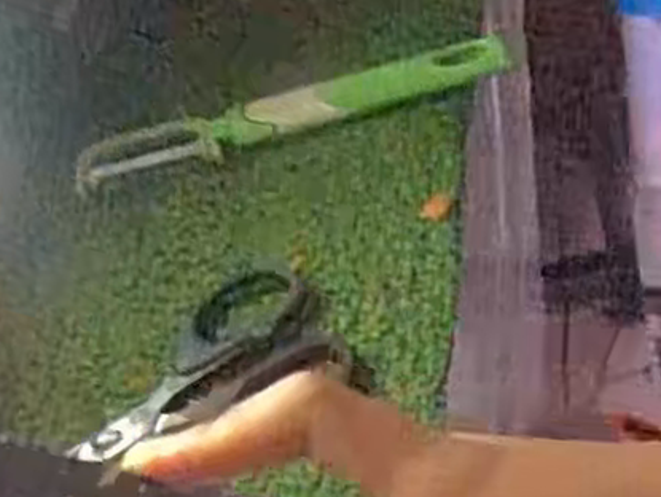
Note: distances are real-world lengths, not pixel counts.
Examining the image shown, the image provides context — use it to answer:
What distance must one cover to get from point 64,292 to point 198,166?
71mm

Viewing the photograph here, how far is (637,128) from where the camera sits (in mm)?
1625

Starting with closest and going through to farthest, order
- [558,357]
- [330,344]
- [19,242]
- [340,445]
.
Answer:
[340,445]
[330,344]
[19,242]
[558,357]

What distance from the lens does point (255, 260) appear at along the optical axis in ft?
1.44

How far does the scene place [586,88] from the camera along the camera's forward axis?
1.48 meters

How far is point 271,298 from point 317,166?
0.07 metres

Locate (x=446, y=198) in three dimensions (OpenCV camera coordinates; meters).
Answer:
(0.043, -0.018, 0.441)

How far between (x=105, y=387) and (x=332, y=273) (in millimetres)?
89

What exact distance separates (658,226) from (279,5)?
2.864ft

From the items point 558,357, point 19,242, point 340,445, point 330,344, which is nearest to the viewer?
point 340,445

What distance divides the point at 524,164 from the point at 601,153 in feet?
0.83

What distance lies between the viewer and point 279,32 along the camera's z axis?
3.132 feet

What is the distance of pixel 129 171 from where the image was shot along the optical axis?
18.52 inches

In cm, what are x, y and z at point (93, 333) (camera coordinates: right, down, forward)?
(-8.4, 3.0, 43.2)

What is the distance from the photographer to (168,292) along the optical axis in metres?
0.44

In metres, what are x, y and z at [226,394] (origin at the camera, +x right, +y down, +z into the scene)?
(-0.035, 0.049, 0.404)

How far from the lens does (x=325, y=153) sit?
471 mm

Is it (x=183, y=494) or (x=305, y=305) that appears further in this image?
(x=305, y=305)

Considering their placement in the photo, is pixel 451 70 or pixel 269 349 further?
pixel 451 70

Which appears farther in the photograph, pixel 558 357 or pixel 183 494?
pixel 558 357

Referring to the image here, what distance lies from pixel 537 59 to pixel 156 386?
110.6 centimetres

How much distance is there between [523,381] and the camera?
5.076ft

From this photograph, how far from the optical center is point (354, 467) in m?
0.27
